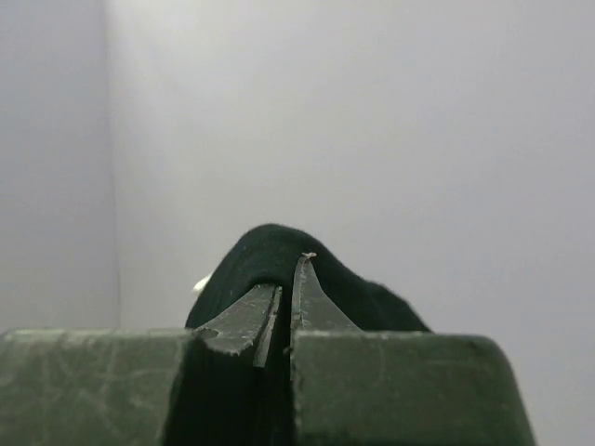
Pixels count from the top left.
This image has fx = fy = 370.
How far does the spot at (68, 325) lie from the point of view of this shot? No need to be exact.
83 centimetres

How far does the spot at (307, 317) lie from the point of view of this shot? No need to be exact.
9 centimetres

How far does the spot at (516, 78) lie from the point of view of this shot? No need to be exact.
37 centimetres

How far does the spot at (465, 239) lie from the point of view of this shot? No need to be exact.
43 centimetres

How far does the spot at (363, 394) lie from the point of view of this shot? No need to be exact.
3 centimetres

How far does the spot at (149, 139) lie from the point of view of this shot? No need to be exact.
71 centimetres

